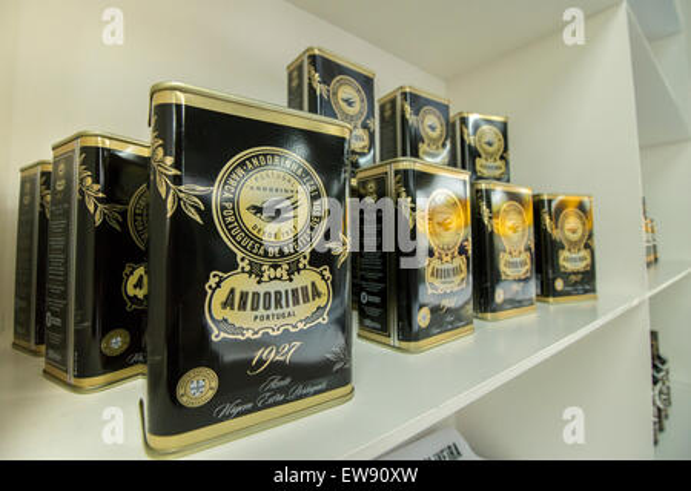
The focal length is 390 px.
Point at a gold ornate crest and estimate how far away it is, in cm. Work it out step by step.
Location: (269, 247)
Edge pixels: (264, 333), (274, 148)
Size in the image = sqrt((274 - 264)**2 + (333 - 148)**2) = 185 px
Physical size ~ 9.4 cm
Depth = focal length * physical size / size in the image = 390 * 9.4 / 185 = 19.8 cm
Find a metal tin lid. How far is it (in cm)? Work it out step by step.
Location: (243, 108)
Edge pixels: (151, 89), (350, 129)
Size in the image = sqrt((350 - 151)**2 + (129 - 89)**2) = 203 px
Physical size ~ 9.7 cm
Depth = focal length * physical size / size in the image = 390 * 9.7 / 203 = 18.6 cm
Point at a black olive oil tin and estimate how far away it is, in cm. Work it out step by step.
Location: (244, 267)
Edge pixels: (238, 436), (247, 102)
Size in the image = sqrt((247 - 238)**2 + (436 - 102)**2) = 334 px
Physical size ~ 16.1 cm
Depth = focal length * physical size / size in the image = 390 * 16.1 / 334 = 18.8 cm
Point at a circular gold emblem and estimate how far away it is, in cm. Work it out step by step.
Location: (269, 204)
Edge pixels: (229, 161), (310, 249)
Size in the image = sqrt((310 - 229)**2 + (249 - 161)**2) = 120 px
Physical size ~ 6.0 cm
Depth = focal length * physical size / size in the image = 390 * 6.0 / 120 = 19.5 cm
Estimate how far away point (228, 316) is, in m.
0.185
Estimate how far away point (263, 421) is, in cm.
18.8
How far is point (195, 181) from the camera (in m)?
0.176
